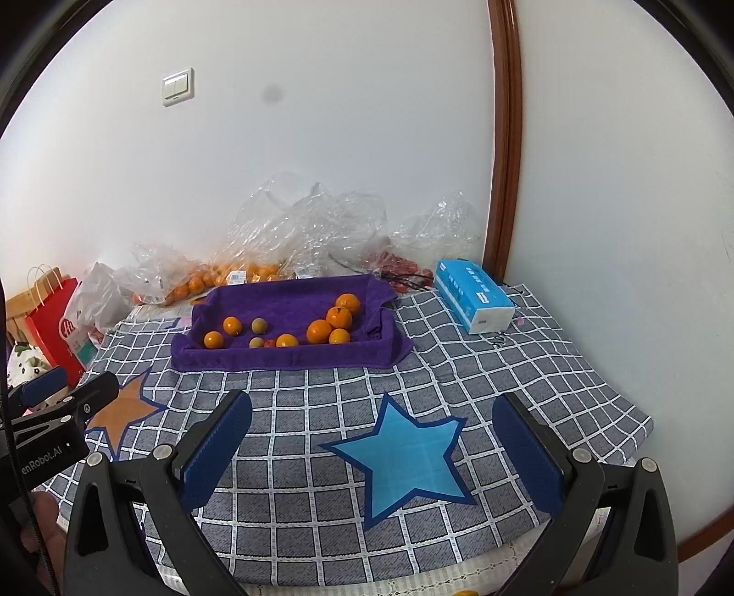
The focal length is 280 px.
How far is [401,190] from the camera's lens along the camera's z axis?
2.084ft

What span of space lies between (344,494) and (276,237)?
0.525 metres

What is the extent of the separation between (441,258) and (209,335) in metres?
0.519

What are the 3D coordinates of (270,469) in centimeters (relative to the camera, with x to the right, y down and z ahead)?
(-10.9, 17.0, 25.7)

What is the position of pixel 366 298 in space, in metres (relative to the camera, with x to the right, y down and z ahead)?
(-0.011, -0.026, 0.533)

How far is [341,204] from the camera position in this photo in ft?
1.537

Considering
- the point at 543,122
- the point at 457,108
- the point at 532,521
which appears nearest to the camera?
the point at 532,521

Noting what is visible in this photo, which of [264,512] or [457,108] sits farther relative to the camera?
[457,108]

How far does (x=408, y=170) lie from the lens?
610 mm

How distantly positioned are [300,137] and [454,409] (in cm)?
61.0

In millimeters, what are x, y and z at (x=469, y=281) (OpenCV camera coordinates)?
(169, -54, 474)

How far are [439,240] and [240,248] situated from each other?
0.451 m

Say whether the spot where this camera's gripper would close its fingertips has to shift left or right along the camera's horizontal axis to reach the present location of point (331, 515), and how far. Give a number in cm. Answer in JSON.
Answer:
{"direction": "left", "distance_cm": 4.1}

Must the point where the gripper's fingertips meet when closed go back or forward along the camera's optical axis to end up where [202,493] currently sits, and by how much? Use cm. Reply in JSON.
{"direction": "back", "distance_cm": 6.7}

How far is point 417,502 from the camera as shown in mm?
236

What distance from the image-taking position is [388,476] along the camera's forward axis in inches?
10.29

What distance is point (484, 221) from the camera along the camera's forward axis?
0.706 m

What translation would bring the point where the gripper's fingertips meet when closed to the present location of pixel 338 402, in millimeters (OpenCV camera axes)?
(-45, 79, 220)

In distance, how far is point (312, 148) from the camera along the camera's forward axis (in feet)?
1.806

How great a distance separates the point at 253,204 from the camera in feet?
1.717

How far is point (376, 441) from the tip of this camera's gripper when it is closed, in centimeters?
20.0

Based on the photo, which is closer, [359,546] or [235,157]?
[359,546]

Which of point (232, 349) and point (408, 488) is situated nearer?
point (408, 488)

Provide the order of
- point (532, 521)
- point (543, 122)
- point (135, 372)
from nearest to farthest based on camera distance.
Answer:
1. point (532, 521)
2. point (135, 372)
3. point (543, 122)

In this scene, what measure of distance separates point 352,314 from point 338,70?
54.2 centimetres

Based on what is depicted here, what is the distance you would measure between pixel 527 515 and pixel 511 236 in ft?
2.149

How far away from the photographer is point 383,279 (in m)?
0.574
